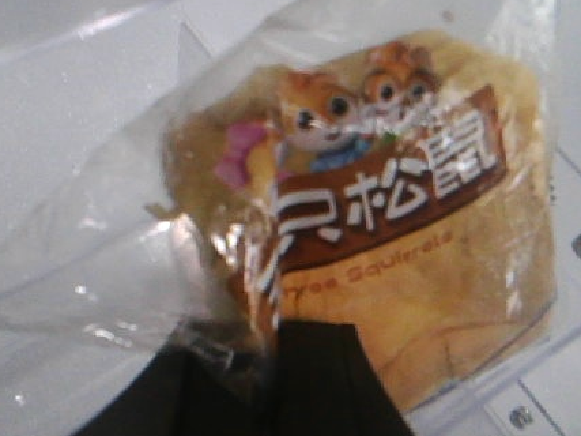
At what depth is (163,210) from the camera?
4.30 inches

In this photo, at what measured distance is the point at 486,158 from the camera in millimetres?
139

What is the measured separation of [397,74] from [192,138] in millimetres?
44

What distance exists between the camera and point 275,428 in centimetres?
8.9

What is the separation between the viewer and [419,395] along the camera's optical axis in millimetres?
143

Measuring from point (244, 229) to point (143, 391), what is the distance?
2.9cm

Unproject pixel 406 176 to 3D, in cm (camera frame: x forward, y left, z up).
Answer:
(13.0, -2.2, 0.8)

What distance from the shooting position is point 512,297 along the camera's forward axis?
0.148 metres

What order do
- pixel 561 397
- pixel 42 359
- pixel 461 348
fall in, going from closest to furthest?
pixel 461 348, pixel 42 359, pixel 561 397

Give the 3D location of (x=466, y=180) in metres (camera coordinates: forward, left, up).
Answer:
(0.136, -0.035, 0.008)

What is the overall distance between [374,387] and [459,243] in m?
0.050

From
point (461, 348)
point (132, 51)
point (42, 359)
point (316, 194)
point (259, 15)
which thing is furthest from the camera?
point (259, 15)

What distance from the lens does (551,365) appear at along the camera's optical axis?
292 millimetres

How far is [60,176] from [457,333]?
21.2cm

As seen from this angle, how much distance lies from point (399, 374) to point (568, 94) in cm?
28.0

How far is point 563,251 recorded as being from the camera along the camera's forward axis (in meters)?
0.321

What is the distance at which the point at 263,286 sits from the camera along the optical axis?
105mm

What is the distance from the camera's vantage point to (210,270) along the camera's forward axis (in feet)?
0.348

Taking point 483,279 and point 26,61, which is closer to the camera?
point 483,279

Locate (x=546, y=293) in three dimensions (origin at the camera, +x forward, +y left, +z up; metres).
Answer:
(0.156, -0.059, -0.017)

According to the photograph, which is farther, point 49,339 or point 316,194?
point 49,339

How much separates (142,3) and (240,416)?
307 mm

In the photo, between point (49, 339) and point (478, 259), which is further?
point (49, 339)
